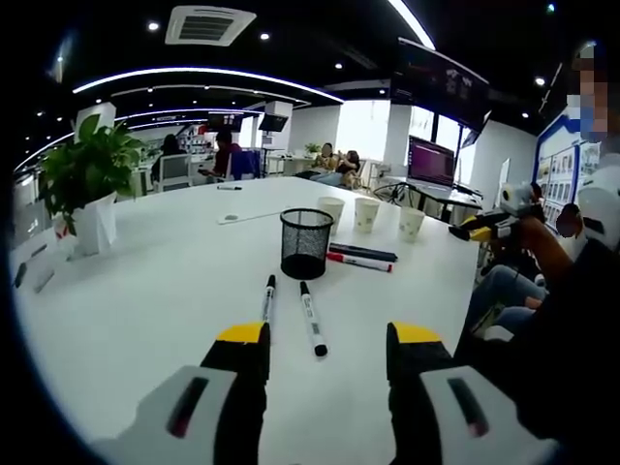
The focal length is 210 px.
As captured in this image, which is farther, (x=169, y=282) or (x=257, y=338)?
(x=169, y=282)

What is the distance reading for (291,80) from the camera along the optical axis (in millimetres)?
3698

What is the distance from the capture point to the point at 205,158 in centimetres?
273.7

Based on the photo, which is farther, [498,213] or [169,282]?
[498,213]

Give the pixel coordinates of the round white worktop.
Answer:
(145, 310)

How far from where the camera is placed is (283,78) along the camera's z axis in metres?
3.545

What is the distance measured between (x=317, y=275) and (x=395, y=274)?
0.513ft

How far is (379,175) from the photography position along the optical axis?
4.506 meters

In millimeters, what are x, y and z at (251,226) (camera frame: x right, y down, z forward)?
(-194, -25, 523)

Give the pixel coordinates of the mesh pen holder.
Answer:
[305,242]

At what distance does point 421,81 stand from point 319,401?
115.3cm

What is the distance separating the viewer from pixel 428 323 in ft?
0.856

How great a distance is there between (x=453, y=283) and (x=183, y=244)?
60.0cm

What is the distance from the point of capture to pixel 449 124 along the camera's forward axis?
3215 mm

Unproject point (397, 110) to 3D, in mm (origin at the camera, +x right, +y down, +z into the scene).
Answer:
(1840, -3111, 4200)

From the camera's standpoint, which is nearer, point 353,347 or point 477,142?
point 353,347

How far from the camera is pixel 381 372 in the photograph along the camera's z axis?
0.612ft

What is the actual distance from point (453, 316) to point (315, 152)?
4.757m

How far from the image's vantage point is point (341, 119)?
516.3 centimetres
